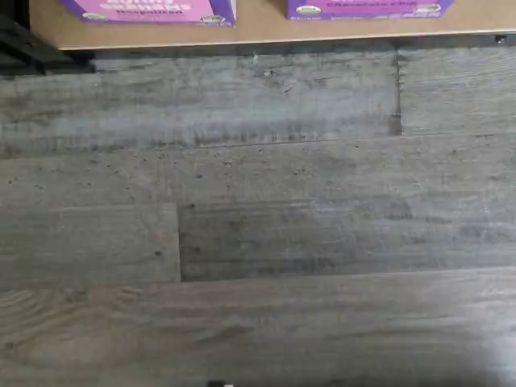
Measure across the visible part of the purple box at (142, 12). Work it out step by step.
Actual size ≈ 13.9 cm
Opposite edges: (73, 12), (235, 12)
Apparent size = 235 − 73 = 162 px
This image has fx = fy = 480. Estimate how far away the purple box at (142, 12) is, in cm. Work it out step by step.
Depth = focal length × actual size / apparent size = 480 × 13.9 / 162 = 41.2 cm
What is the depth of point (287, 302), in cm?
51.6
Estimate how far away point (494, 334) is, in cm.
50.7
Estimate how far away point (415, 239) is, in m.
0.510
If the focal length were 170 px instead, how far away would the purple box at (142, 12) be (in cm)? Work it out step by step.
Depth = focal length × actual size / apparent size = 170 × 13.9 / 162 = 14.6 cm
